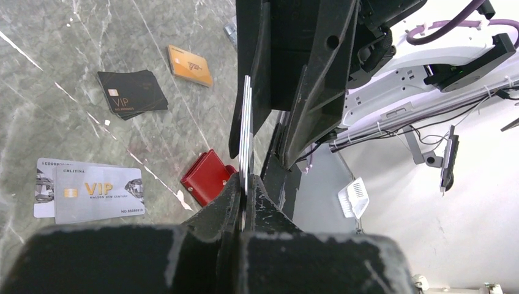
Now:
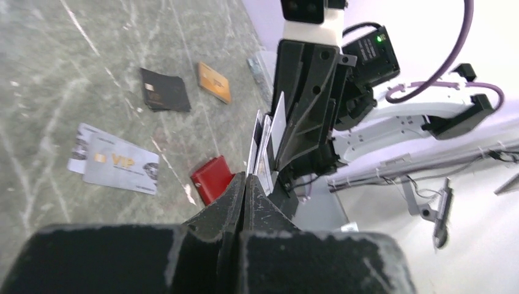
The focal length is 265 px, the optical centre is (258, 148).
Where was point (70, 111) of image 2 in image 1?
[20, 149]
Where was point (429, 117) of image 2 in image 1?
[433, 68]
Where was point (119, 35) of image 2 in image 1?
[62, 36]
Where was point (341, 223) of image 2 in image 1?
[347, 180]
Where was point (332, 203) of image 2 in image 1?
[334, 161]
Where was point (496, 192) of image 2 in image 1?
[502, 129]
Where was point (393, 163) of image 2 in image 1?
[394, 114]
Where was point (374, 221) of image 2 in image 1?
[379, 171]
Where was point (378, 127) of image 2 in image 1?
[377, 87]
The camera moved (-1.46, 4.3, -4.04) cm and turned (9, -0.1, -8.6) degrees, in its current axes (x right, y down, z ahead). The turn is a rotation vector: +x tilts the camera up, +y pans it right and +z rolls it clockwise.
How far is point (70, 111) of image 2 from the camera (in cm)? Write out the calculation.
In image 1: (20, 149)
Lens distortion: small
With the camera's turn undone = (20, 149) rotated by (-9, 0.1, 8.6) degrees = (20, 155)
Shift in x = 20 - 70 = -50 px
Pixels from centre = 20 - 258 = -238 px
Depth = (focal length × move right - pixels from centre × move ahead) / shift = (265 × (-1.46) - (-238) × (-4.04)) / (-50) = (-386.9 - 961.52) / (-50) = -1348.42 / (-50) = 27.0 cm
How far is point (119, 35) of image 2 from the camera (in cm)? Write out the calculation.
In image 1: (62, 36)
Lens distortion: small
With the camera's turn undone = (62, 36) rotated by (-9, 0.1, 8.6) degrees = (89, 57)
Shift in x = 89 - 119 = -30 px
Pixels from centre = 89 - 258 = -169 px
Depth = (focal length × move right - pixels from centre × move ahead) / shift = (265 × (-1.46) - (-169) × (-4.04)) / (-30) = (-386.9 - 682.76) / (-30) = -1069.66 / (-30) = 35.7 cm
